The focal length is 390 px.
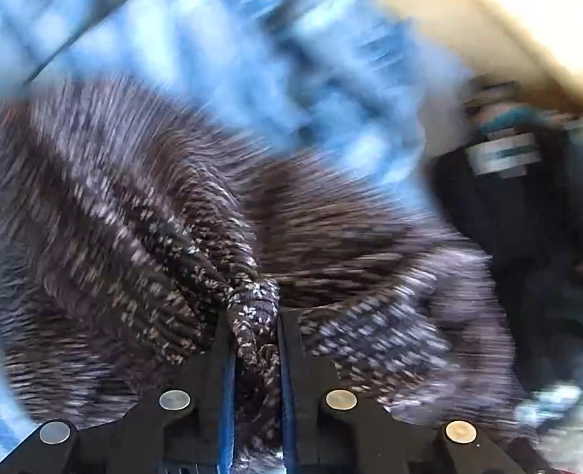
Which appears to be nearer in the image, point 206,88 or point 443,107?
point 206,88

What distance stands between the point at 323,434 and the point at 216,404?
2.3cm

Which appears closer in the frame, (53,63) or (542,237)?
(53,63)

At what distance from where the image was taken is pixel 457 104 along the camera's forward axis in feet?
1.438

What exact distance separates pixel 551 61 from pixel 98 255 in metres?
0.615

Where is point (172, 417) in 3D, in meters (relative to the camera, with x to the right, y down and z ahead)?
(-0.022, 0.035, 0.067)

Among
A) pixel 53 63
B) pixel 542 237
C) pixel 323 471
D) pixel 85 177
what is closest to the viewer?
pixel 323 471

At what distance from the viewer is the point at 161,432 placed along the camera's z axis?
2.45 inches

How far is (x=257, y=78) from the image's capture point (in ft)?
0.981

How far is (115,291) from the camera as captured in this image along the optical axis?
13.4 cm

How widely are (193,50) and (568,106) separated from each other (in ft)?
1.957

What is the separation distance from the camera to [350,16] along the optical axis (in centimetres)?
34.2

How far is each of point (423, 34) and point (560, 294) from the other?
1.197 feet

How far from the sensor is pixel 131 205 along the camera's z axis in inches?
5.47

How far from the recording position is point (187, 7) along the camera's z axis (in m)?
0.265

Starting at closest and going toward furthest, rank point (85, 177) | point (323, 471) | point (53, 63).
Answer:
1. point (323, 471)
2. point (85, 177)
3. point (53, 63)

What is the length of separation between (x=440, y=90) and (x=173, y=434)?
471mm

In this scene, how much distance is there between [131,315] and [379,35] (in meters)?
0.370

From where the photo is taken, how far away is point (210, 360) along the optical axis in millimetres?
90

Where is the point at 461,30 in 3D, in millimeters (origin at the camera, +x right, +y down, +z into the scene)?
(240, -277, 439)

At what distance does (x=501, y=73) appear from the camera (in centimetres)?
48.8

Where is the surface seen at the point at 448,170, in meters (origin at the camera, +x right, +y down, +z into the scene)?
(0.160, -0.065, 0.364)

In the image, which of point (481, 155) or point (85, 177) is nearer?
point (85, 177)
